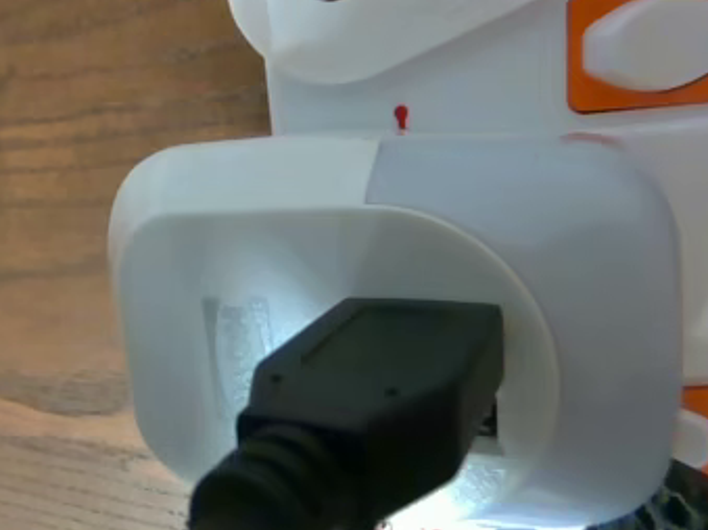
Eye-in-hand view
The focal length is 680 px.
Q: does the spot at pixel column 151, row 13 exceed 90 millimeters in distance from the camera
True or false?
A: True.
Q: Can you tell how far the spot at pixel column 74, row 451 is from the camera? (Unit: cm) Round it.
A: About 17 centimeters.
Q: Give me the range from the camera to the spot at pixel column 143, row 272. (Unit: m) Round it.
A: About 0.08 meters.
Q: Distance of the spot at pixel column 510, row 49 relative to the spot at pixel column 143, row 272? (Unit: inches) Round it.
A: About 2 inches.
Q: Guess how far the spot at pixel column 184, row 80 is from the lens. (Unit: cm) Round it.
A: About 14 centimeters.
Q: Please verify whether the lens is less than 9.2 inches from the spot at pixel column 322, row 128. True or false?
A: True.
